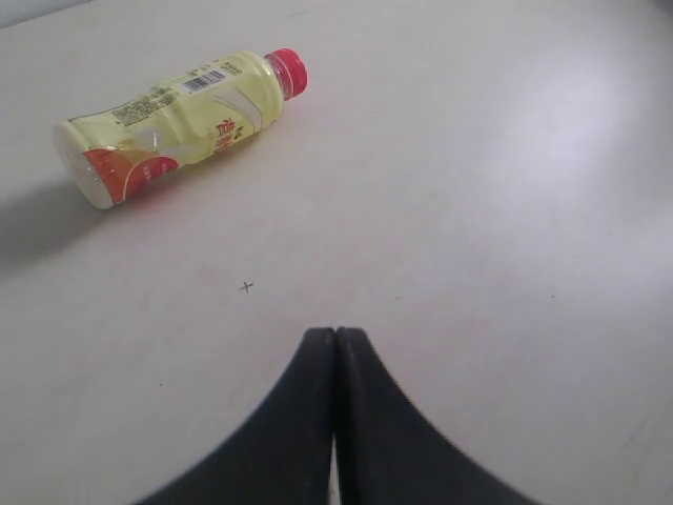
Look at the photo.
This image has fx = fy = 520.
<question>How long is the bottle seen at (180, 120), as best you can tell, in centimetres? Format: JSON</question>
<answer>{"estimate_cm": 20.3}</answer>
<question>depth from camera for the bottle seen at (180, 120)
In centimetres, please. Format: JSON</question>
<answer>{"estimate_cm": 36.9}</answer>
